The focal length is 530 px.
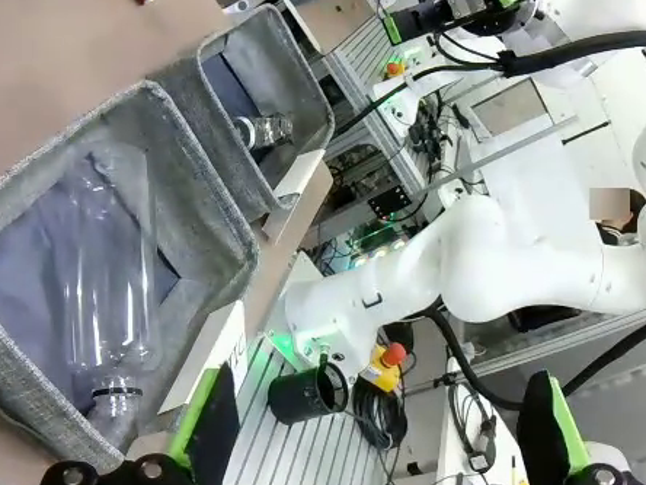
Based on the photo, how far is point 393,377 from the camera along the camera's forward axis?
1010 millimetres

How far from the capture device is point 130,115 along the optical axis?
478mm

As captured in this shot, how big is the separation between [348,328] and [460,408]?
44.2 cm

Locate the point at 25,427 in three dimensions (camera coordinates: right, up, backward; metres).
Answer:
(-0.217, -0.132, -0.325)

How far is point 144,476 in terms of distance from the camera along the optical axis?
0.094m

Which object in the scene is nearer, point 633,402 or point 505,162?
point 505,162

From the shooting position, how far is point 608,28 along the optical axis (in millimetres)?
482

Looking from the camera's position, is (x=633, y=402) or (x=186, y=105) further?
(x=633, y=402)

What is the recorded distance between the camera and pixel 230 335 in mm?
472

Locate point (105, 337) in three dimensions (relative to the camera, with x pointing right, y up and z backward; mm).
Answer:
(-195, -83, -440)

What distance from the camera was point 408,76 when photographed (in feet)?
6.354

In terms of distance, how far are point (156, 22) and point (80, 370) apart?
1.648 ft

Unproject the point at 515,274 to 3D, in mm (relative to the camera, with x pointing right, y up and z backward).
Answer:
(263, -43, -689)

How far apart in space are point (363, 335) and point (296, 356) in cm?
12.1

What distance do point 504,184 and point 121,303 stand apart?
1.774 m

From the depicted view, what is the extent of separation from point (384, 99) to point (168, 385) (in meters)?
1.454

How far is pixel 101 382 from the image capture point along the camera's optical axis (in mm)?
416

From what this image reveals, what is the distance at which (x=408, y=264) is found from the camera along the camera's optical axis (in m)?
0.826

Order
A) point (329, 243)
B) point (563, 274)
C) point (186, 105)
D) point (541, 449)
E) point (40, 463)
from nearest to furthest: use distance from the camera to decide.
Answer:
1. point (541, 449)
2. point (40, 463)
3. point (186, 105)
4. point (563, 274)
5. point (329, 243)

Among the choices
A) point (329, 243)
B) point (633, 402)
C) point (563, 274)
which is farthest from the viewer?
point (633, 402)

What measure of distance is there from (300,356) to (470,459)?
482 mm

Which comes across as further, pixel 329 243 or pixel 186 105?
pixel 329 243

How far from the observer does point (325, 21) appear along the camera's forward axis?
1857mm
